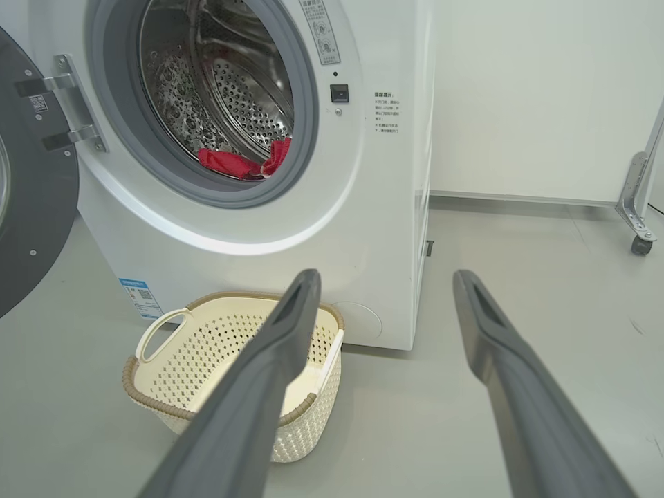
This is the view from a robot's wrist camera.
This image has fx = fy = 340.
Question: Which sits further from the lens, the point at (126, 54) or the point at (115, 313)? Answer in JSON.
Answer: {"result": "point at (115, 313)"}

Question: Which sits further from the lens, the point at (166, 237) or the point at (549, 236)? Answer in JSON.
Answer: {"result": "point at (549, 236)"}

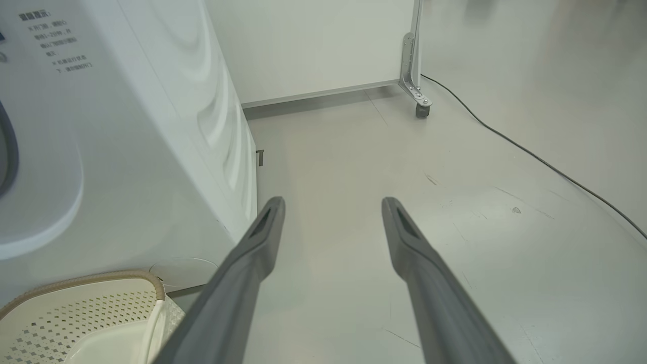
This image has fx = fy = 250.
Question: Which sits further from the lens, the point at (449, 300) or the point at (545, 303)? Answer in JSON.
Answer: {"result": "point at (545, 303)"}

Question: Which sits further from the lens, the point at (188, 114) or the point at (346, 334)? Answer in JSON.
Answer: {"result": "point at (346, 334)"}

